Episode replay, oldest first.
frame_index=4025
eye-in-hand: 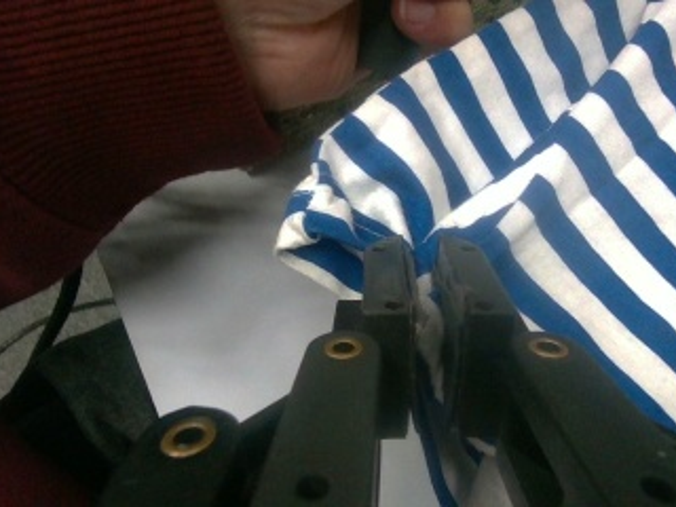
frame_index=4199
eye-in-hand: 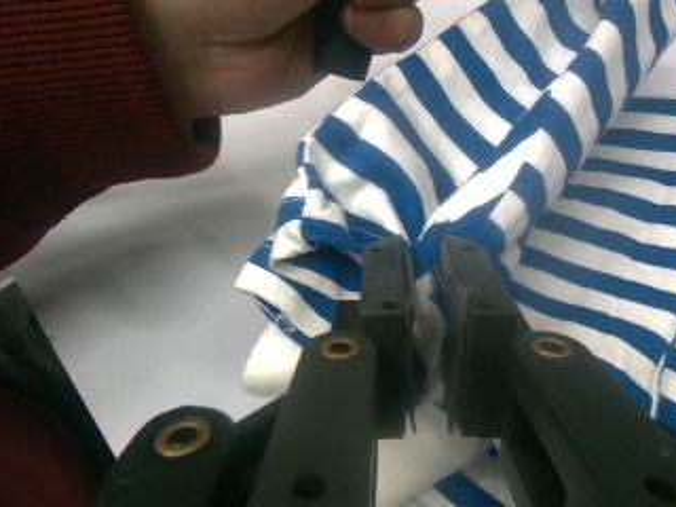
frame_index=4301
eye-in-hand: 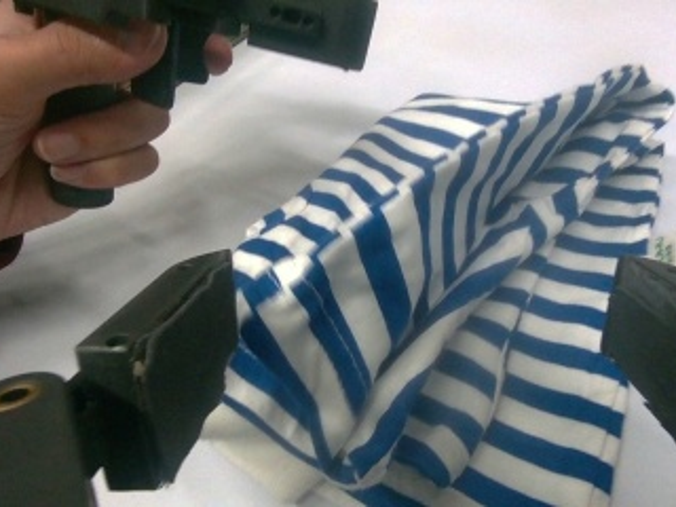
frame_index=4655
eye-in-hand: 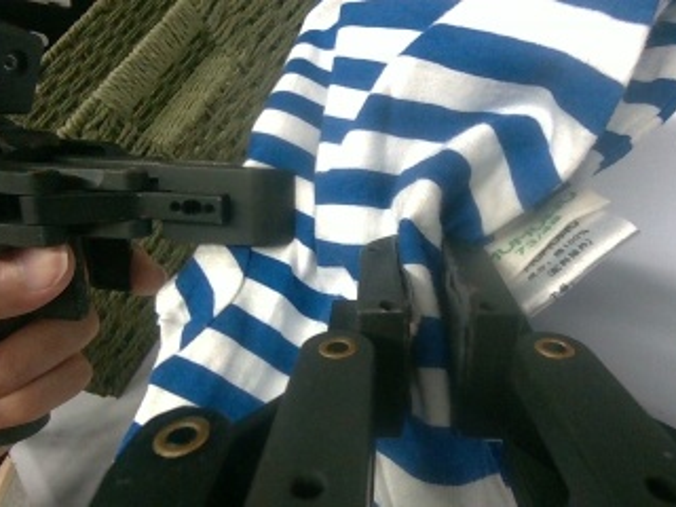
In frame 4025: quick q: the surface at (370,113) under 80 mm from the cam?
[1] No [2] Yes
1

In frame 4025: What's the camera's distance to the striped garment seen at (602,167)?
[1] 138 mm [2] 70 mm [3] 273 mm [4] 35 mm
1

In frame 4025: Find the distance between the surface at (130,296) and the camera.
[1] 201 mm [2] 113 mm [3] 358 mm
1

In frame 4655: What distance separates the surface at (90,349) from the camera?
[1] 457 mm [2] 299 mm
2

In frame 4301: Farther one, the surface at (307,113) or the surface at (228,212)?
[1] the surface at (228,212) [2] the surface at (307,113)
2

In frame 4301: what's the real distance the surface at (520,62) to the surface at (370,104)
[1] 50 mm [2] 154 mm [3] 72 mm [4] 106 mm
4

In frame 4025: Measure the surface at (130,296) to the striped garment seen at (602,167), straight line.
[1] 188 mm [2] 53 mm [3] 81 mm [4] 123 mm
1

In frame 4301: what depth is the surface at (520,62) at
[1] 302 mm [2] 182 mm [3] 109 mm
1

